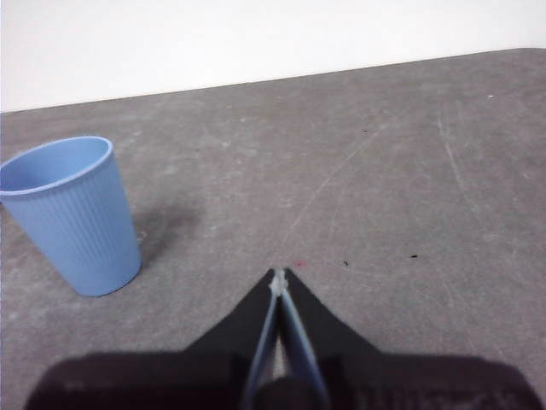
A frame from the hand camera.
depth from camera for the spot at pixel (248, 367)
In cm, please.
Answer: 7.4 cm
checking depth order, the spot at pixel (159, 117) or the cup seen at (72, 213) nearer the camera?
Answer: the cup seen at (72, 213)
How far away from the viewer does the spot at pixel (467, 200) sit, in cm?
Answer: 34.6 cm
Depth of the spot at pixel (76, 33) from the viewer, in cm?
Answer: 68.1 cm
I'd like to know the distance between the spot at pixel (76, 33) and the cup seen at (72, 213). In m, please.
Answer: 0.567 m
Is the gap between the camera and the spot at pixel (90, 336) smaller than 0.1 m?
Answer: no
